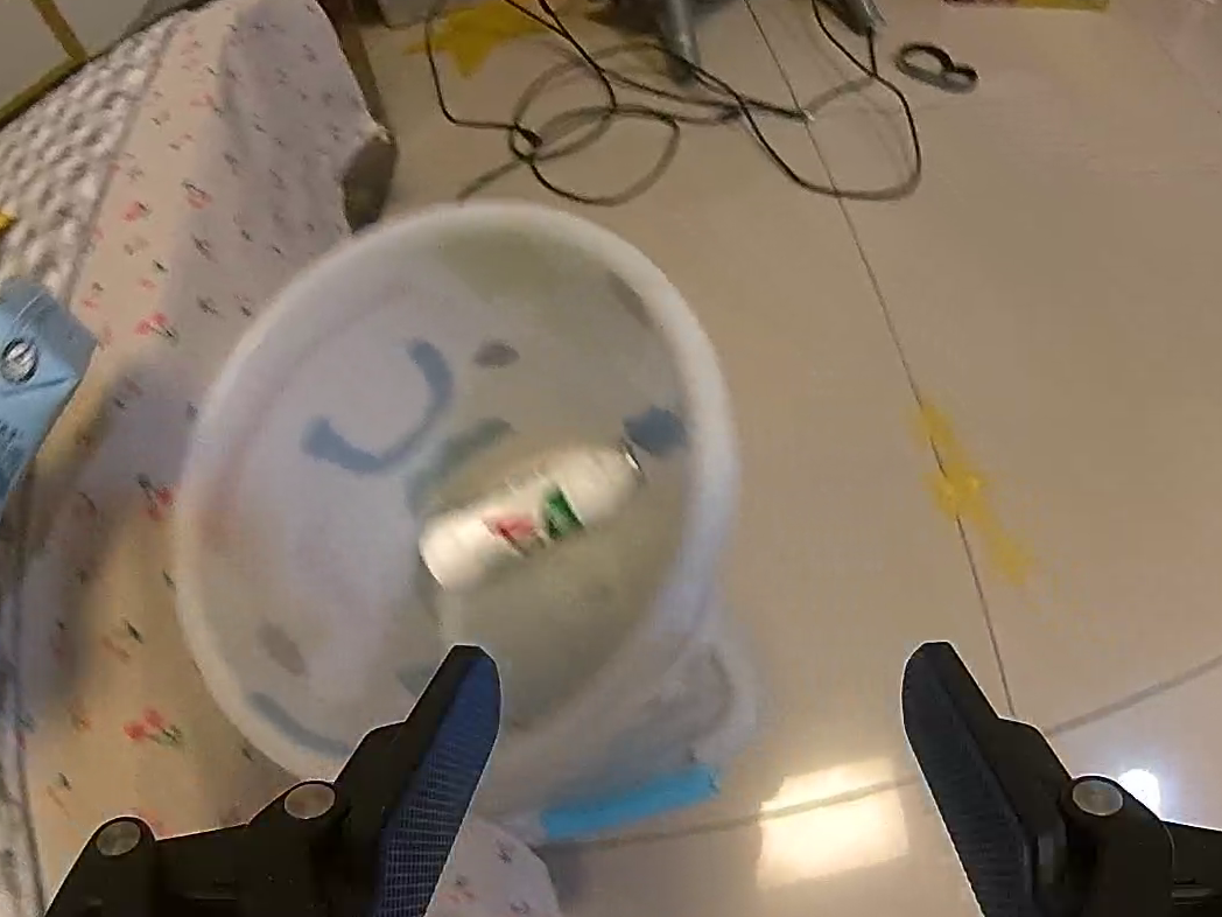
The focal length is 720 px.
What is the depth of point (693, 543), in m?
0.170
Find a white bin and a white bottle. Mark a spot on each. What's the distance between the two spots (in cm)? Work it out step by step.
White bin: pixel (462, 343), depth ~ 27.5 cm
White bottle: pixel (571, 490), depth ~ 33.5 cm
Difference across the image ~ 7.0 cm
Depth difference = 33.5 - 27.5 = 6.0 cm
Total distance = sqrt(difference across the image**2 + depth difference**2) = sqrt(7.0**2 + 6.0**2) = 9.2 cm
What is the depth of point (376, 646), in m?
0.271
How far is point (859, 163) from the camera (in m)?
0.611
